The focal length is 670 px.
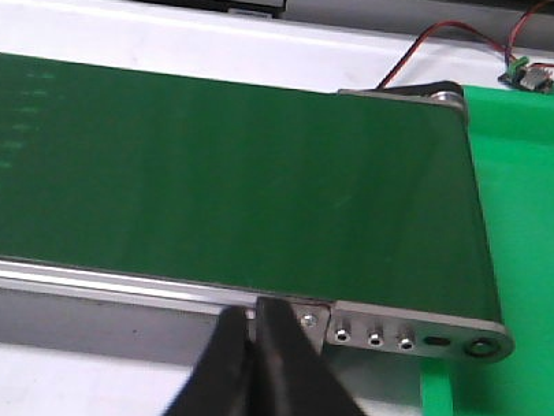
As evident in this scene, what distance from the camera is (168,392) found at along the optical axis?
1.095ft

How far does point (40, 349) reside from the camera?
0.341 meters

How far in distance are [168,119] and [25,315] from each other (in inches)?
4.79

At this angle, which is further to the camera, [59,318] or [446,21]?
[446,21]

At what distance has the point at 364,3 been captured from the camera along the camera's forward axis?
0.513 metres

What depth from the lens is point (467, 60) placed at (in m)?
0.509

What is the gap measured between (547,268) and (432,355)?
0.125m

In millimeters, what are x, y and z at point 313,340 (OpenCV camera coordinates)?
(17, 60, 307)

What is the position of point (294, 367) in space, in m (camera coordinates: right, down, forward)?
(0.002, 0.021, 0.091)

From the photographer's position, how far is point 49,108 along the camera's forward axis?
1.151 feet

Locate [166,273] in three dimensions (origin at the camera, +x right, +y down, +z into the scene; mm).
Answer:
(-49, 28, 294)

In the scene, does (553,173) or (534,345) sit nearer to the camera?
(534,345)

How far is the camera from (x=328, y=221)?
32.1 cm

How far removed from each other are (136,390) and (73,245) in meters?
0.083

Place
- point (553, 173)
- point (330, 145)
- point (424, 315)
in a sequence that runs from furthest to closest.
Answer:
point (553, 173) > point (330, 145) > point (424, 315)

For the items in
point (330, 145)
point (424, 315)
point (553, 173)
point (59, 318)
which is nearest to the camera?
point (424, 315)

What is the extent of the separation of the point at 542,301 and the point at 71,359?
0.252 meters

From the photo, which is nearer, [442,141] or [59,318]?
[59,318]

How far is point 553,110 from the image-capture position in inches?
17.28

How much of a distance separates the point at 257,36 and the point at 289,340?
0.437m

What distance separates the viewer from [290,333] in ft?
0.331

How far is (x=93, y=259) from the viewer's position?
0.295 metres

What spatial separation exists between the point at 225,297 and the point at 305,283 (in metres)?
0.036
